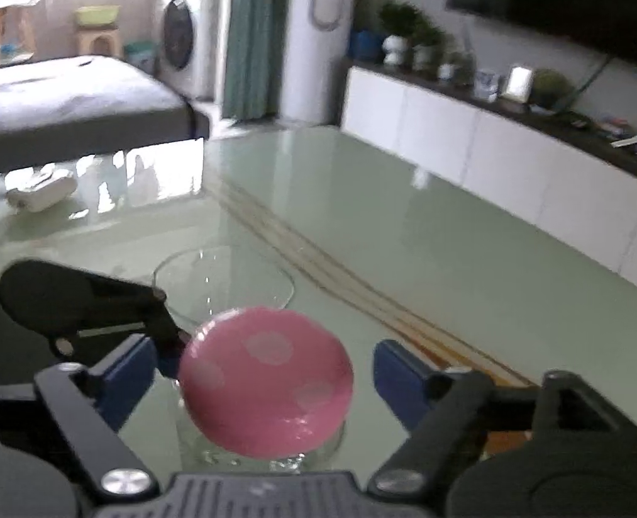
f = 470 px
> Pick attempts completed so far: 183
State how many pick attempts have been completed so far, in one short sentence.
So far, 183 pick attempts have been completed.
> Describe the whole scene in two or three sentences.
A dark gripper reaches over a glossy, pale green surface, with a round pink object with pale spots between its jaws and clear glass near it. Behind it is a home interior with a long white cabinet along the right, topped with plants and small items beneath a dark screen. On the left are a grey padded piece of furniture, a white front-loading machine and a green curtain.
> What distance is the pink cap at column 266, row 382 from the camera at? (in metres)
Around 0.17m
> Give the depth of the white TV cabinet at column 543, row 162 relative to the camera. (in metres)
Around 1.81m
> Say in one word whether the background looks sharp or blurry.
Blurry
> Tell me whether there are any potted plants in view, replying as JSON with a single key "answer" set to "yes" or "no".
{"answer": "yes"}
